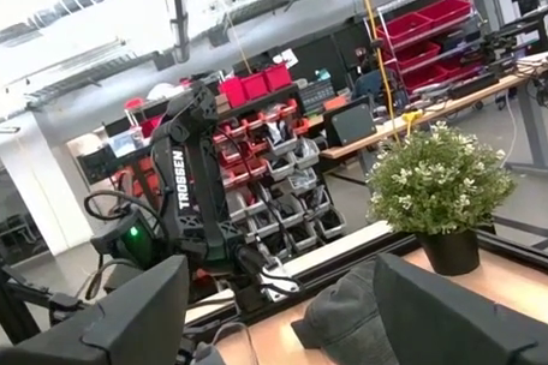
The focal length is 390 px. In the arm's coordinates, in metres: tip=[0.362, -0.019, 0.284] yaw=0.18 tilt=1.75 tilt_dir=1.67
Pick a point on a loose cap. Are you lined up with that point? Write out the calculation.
Loose cap: at (359, 316)
Where the gripper would land if lowered vertically: below the image
Error right in the image: about 0.054 m
Error up in the image: about 0.353 m
Image right, in the arm's axes = (cos(yaw), sin(yaw)) = (cos(0.18), sin(0.18)) = (0.984, 0.179)
Image up, in the arm's axes = (-sin(yaw), cos(yaw)) = (-0.179, 0.984)
Move = error right * image right + error up * image up = 0.054 * (0.984, 0.179) + 0.353 * (-0.179, 0.984) = (-0.010, 0.357) m
Target = tip + move = (0.362, -0.019) + (-0.010, 0.357) = (0.352, 0.338) m
Length of the move = sqrt((-0.010)^2 + 0.357^2) = 0.357 m
Lined up (within 0.02 m)? 0.357 >= 0.02, so no
